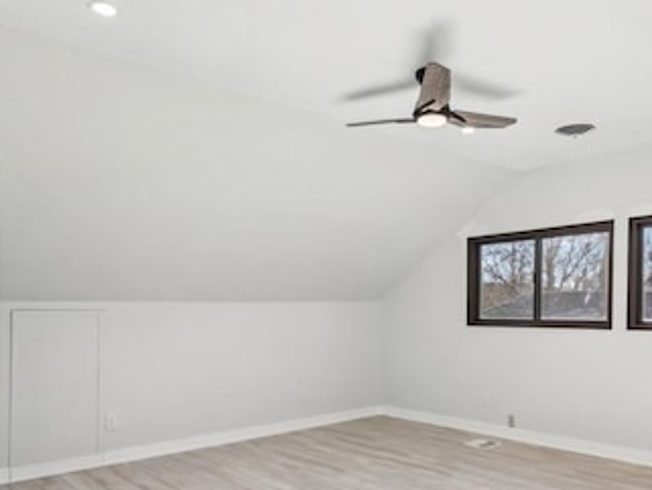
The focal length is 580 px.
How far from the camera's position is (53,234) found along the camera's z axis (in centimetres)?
420

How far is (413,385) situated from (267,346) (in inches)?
67.0

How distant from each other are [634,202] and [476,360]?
82.6 inches

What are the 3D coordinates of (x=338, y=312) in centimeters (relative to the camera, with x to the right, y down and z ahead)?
(15, 76, 641)

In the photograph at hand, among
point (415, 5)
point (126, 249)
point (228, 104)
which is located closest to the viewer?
point (415, 5)

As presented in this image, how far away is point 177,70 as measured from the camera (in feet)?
11.4

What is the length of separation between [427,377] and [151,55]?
166 inches

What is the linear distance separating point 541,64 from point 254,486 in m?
3.24

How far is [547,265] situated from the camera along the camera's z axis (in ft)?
17.2

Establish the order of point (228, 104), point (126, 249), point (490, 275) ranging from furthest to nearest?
point (490, 275) → point (126, 249) → point (228, 104)

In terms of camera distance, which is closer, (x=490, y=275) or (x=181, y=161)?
(x=181, y=161)

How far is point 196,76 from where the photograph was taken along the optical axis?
11.6 ft

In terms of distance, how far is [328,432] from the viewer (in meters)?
5.71

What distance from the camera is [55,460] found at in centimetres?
453

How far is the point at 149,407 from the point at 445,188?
323cm

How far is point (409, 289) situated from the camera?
646 centimetres

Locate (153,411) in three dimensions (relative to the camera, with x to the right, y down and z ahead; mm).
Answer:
(-1453, 1444, 5045)

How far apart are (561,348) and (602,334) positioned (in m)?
0.40

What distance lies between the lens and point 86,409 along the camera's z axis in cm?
471

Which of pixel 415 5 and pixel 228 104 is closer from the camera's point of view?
pixel 415 5

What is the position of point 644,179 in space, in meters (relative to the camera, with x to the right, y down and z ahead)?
(2.55, -0.51, 4.50)

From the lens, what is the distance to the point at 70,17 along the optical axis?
9.73ft

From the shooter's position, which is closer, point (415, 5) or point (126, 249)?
point (415, 5)
